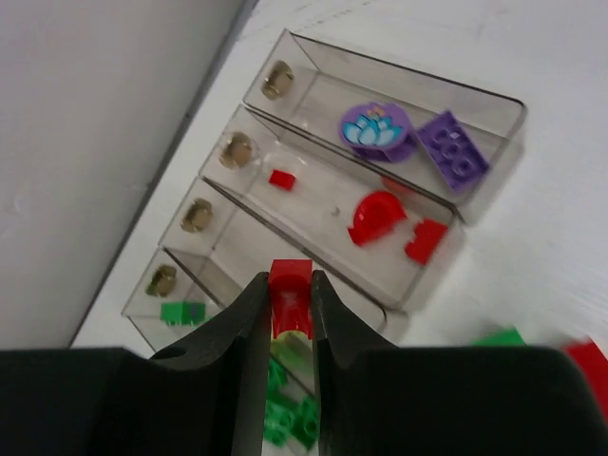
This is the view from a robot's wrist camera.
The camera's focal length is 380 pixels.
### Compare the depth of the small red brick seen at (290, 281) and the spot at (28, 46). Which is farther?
spot at (28, 46)

